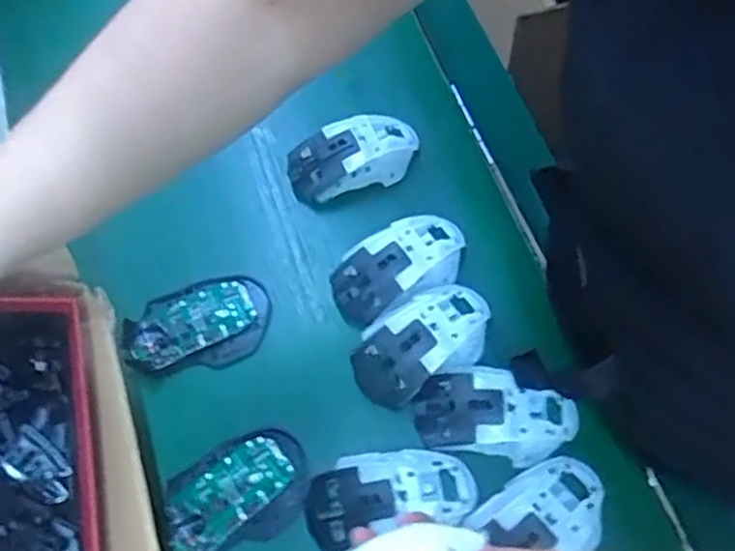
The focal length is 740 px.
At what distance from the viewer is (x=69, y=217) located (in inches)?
13.39

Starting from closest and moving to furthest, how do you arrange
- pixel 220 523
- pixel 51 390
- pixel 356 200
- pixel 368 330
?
pixel 51 390, pixel 220 523, pixel 368 330, pixel 356 200

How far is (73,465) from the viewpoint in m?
0.430

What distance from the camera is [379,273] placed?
57.4 centimetres

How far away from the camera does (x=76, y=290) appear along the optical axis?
476 mm

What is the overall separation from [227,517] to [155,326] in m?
0.158

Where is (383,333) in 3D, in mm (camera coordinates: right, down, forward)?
(12, 43, 553)

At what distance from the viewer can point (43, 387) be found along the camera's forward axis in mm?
438

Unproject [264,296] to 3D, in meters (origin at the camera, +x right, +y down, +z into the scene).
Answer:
(-0.083, 0.017, 0.591)

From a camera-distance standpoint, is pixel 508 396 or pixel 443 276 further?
pixel 443 276

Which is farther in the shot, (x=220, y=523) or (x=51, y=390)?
(x=220, y=523)

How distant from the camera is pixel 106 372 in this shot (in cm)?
48.1

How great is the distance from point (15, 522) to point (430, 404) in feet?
0.919

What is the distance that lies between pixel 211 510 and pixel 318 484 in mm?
78

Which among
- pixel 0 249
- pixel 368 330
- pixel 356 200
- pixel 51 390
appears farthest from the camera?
pixel 356 200

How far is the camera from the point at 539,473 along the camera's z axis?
1.658 ft

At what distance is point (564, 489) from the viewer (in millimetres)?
504

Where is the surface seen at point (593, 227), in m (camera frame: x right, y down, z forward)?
(0.127, -0.027, 0.415)

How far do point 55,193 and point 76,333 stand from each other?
130mm

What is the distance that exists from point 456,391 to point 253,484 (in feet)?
0.529

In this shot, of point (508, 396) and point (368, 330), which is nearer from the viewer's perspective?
point (508, 396)

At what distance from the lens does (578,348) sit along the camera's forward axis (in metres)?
0.443

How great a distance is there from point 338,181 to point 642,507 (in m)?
0.347
